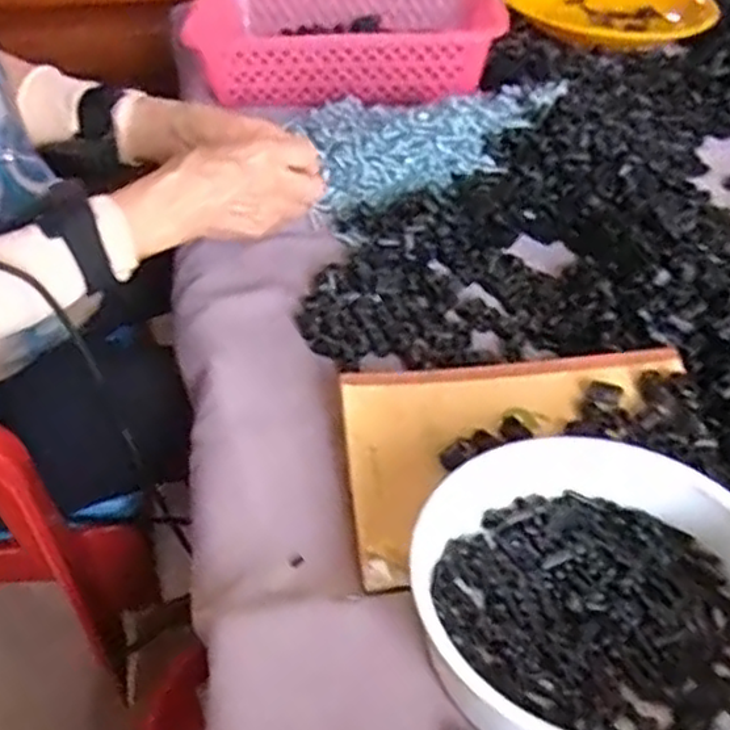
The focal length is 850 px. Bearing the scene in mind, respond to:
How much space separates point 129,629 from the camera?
651 millimetres

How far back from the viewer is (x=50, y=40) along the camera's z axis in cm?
148.7

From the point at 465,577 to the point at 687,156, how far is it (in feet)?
1.653

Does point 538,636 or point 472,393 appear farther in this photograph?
point 472,393

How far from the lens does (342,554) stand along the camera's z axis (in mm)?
444

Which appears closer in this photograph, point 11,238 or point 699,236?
point 11,238

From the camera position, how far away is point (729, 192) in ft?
2.402

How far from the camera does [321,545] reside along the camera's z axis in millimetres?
451

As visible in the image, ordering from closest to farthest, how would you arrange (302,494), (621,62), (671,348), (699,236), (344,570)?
1. (344,570)
2. (302,494)
3. (671,348)
4. (699,236)
5. (621,62)

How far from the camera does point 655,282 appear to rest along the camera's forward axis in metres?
0.572

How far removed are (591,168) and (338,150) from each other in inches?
8.53

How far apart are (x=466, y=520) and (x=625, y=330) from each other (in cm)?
19.4

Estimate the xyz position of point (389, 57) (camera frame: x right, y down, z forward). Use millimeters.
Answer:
(22, -284, 786)

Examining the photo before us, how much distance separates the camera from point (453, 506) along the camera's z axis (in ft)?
1.382

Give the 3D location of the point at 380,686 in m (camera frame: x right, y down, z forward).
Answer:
(0.007, 0.140, 0.368)

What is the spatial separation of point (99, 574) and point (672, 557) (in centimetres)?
46.6

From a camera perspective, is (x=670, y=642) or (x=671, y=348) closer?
(x=670, y=642)

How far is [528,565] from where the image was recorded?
414mm

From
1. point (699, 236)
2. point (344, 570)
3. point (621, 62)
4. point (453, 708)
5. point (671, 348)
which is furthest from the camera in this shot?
point (621, 62)

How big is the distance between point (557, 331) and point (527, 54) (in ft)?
1.383

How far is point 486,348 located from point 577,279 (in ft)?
0.310

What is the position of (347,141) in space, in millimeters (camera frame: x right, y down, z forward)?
(-16, -198, 752)

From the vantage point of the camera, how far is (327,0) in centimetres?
90.9
